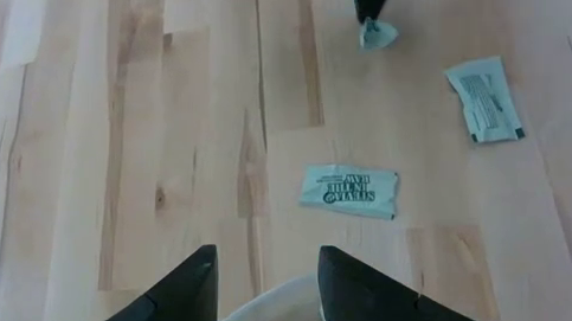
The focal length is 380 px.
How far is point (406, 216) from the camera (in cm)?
24.7
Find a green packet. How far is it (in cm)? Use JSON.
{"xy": [347, 190], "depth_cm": 25.6}
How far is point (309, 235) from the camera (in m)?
0.258
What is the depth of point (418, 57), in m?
0.278
